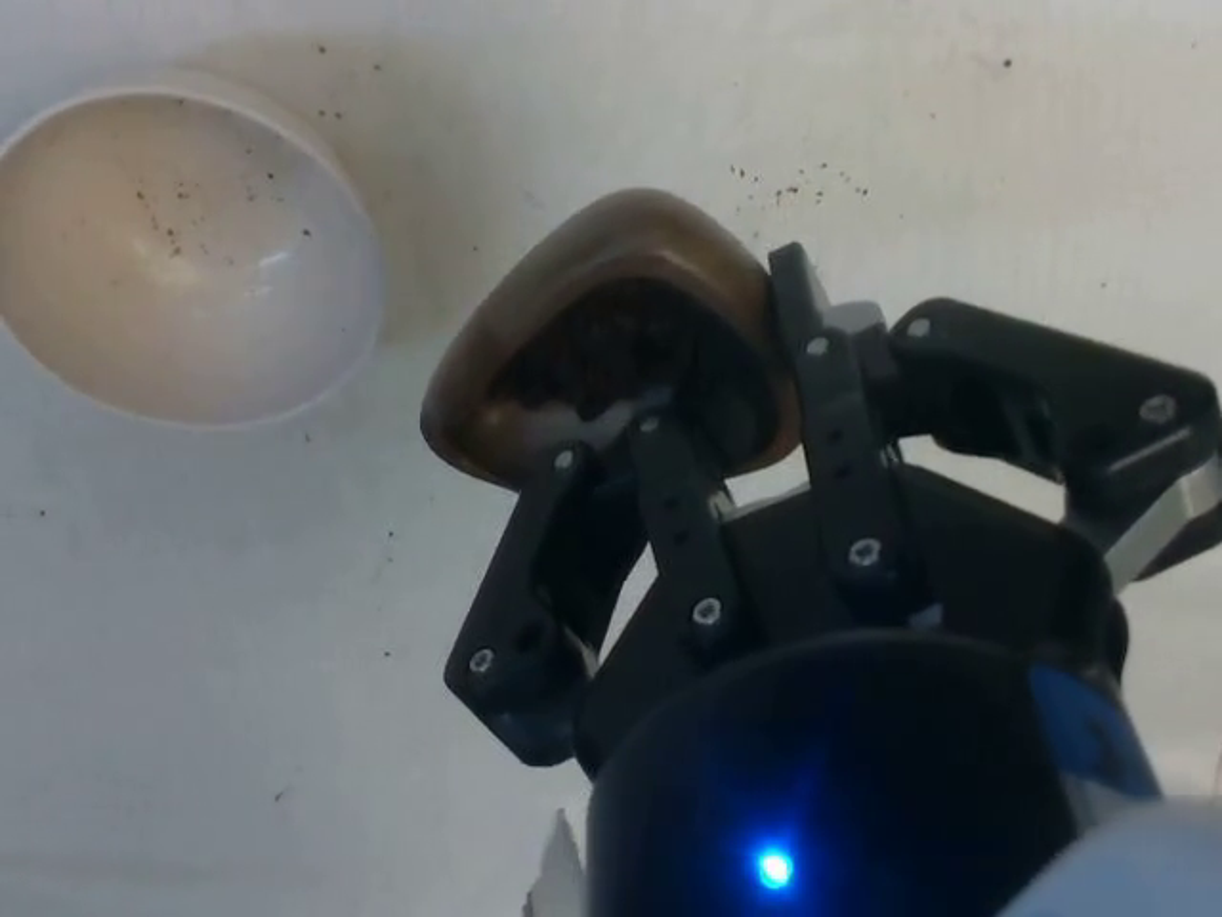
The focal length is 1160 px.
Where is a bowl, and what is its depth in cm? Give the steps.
Location: (193, 258)
Edges: (191, 73), (191, 425)
Size in the image = 425 - 73 = 352 px
Actual size ≈ 11.5 cm
Distance = focal length · actual size / size in the image = 1160 · 11.5 / 352 = 37.9 cm
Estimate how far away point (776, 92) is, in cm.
39.5
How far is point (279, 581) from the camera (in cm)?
52.3
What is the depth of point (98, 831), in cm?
63.0
